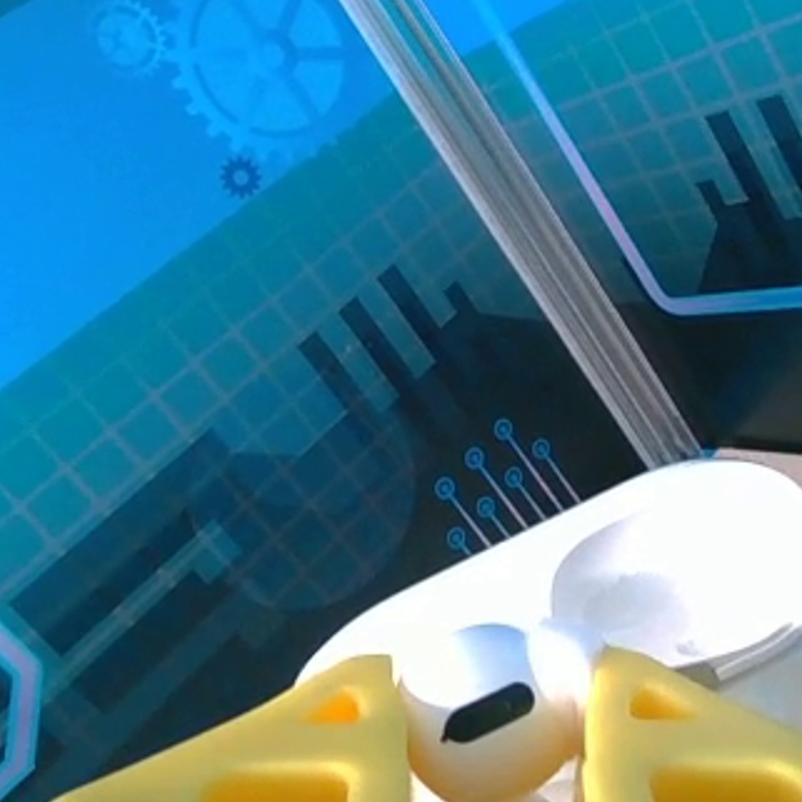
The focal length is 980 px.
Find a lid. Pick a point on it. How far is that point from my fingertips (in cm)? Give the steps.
Where the fingertips would meet: pixel (497, 715), depth ≈ 9.3 cm
Lid: pixel (720, 573), depth ≈ 10.3 cm
Forward = object depth - fingertip depth = 10.3 - 9.3 = 1.0 cm
Right of the fingertips ≈ 2.4 cm
Down from the fingertips ≈ -1.1 cm
Total distance = √(forward² + right² + down²) = √(1.0² + 2.4² + (-1.1)²) = 2.8 cm
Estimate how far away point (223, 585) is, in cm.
71.2
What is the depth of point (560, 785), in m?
0.10
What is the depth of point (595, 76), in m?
0.69
